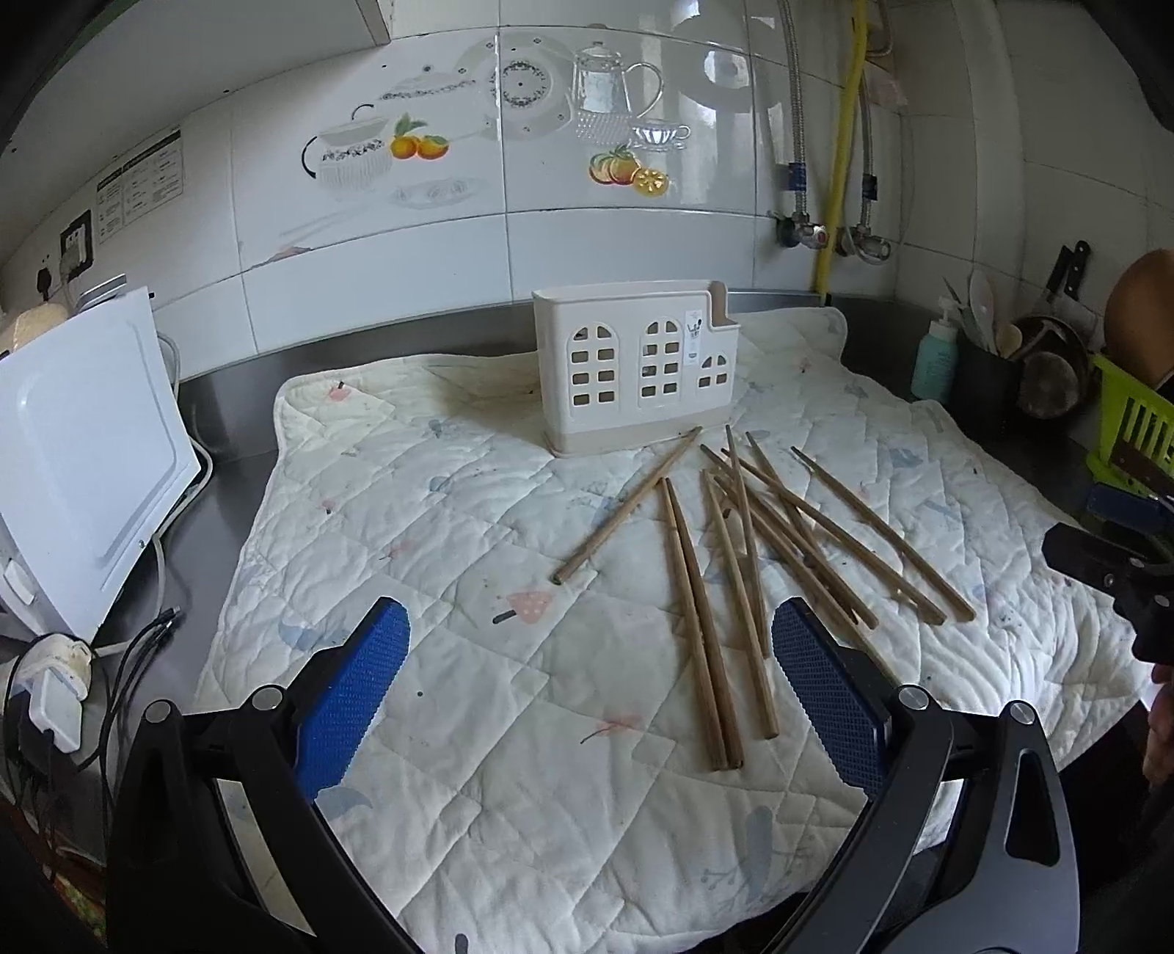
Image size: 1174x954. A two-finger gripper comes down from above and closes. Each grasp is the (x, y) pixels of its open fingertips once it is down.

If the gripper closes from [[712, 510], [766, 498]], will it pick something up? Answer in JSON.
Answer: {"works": true}

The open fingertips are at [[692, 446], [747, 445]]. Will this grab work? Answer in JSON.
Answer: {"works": false, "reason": "off_balance"}

